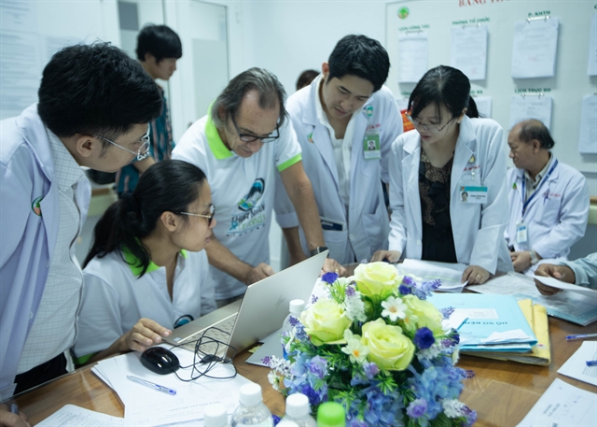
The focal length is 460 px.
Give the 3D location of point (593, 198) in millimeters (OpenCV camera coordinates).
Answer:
(1770, -89, 2783)

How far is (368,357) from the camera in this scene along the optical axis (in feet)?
2.50

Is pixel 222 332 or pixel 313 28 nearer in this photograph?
pixel 222 332

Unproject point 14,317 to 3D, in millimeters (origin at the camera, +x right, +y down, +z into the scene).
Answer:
(-652, 238, 1065)

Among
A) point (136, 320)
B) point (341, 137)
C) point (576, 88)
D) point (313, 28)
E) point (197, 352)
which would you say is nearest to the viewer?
point (197, 352)

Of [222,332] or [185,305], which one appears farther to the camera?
[185,305]

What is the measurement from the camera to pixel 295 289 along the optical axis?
130 cm

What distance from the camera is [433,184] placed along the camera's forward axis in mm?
2004

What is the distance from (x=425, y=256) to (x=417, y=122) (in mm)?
608

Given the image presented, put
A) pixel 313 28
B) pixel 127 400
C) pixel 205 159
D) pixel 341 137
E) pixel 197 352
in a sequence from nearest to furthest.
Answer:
1. pixel 127 400
2. pixel 197 352
3. pixel 205 159
4. pixel 341 137
5. pixel 313 28

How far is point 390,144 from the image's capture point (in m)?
2.36

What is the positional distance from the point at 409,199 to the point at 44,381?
60.0 inches

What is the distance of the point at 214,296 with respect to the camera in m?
1.90

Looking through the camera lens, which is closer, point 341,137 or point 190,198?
point 190,198

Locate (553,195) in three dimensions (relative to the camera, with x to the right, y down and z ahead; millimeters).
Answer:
(1548, -108, 2816)

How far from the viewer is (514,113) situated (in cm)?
298

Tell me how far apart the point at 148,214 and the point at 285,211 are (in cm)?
87

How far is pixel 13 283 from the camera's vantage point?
3.45ft

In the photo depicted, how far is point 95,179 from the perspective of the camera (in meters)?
2.83

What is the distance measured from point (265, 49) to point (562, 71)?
2.40 metres

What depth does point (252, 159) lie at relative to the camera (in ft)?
6.30

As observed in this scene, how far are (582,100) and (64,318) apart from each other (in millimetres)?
2921

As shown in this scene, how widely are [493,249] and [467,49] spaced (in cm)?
173
